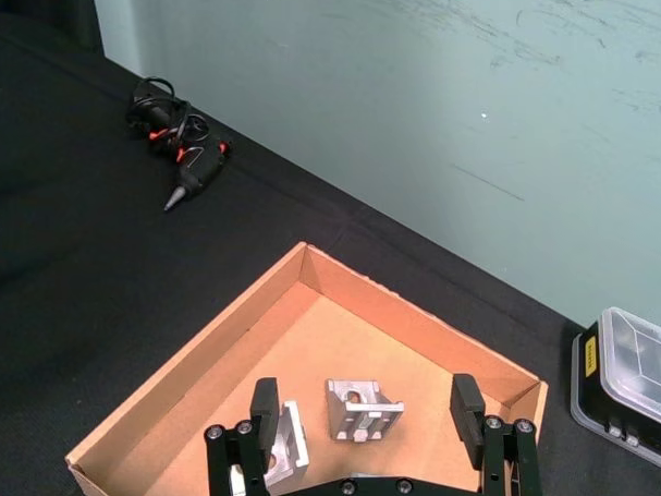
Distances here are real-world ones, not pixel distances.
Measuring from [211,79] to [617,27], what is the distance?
2.256 ft

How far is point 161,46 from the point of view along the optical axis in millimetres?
893

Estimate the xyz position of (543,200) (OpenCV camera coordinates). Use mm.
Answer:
(311, -70, 620)

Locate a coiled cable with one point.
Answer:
(184, 123)

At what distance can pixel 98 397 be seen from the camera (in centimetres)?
25.3

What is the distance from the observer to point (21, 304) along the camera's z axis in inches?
11.19

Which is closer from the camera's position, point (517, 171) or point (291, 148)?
point (517, 171)

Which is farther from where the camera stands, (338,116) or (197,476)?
(338,116)

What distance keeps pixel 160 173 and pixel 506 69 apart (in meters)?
0.456

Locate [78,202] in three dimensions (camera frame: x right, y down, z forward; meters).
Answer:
(-0.214, -0.039, 0.364)

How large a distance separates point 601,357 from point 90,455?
332mm

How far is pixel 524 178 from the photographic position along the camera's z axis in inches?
24.44

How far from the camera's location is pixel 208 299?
0.323 m

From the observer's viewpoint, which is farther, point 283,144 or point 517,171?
point 283,144

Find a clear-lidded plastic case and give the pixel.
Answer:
[639,386]

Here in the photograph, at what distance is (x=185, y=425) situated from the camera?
0.251 metres

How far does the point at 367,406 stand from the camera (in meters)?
0.240

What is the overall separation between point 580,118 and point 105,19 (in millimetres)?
969

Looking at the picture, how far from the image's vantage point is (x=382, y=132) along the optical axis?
0.710 m
